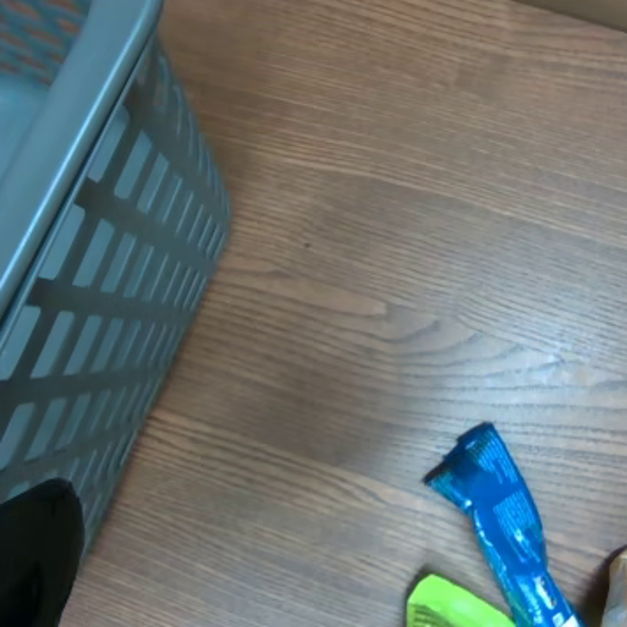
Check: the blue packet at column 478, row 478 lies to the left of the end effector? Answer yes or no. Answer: no
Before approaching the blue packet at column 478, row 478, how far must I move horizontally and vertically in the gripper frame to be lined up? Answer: It's 7.0 centimetres right and 19.3 centimetres down.
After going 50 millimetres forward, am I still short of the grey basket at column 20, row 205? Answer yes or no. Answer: yes
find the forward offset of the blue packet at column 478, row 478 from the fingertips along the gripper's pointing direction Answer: Looks like 22.1 centimetres.
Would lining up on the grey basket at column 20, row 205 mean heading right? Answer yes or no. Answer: no
